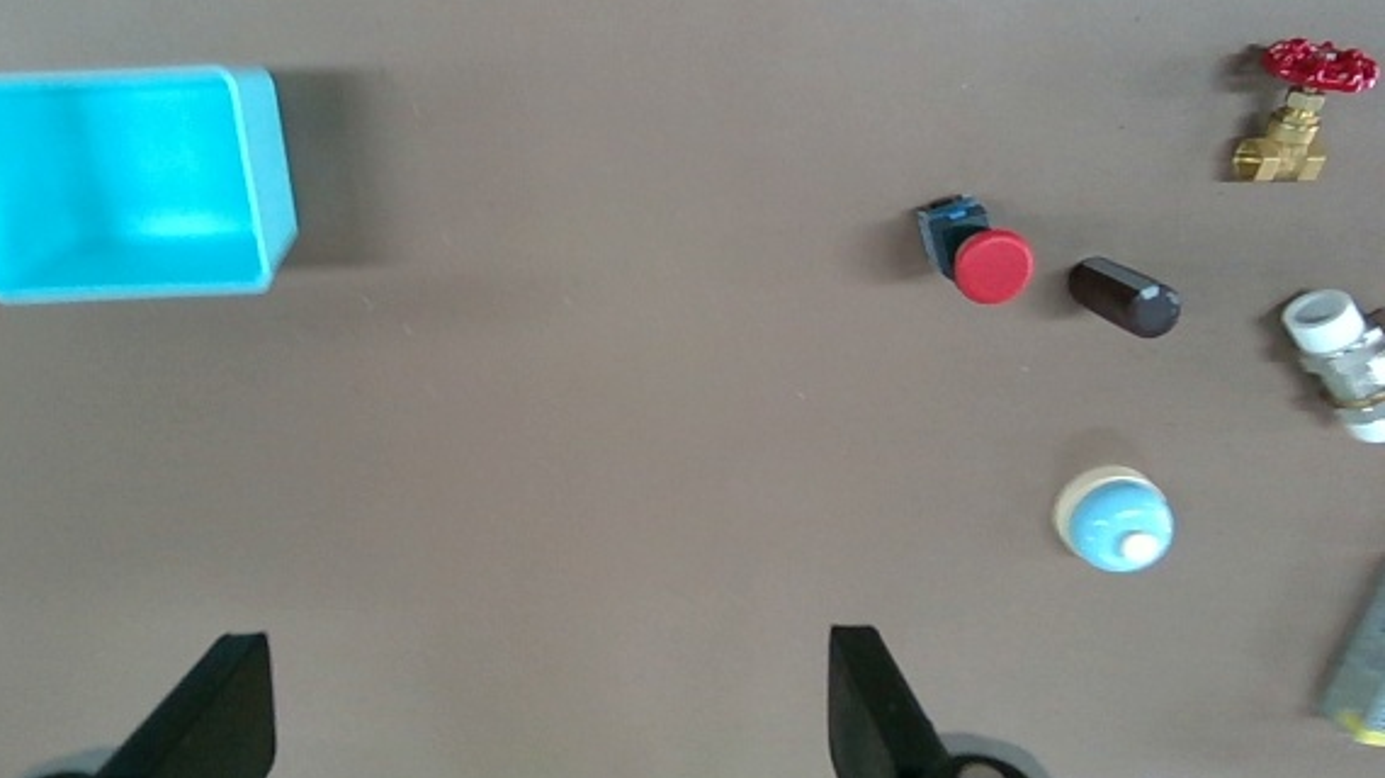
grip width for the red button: 4 centimeters
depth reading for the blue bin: 52 centimeters
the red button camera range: 46 centimeters
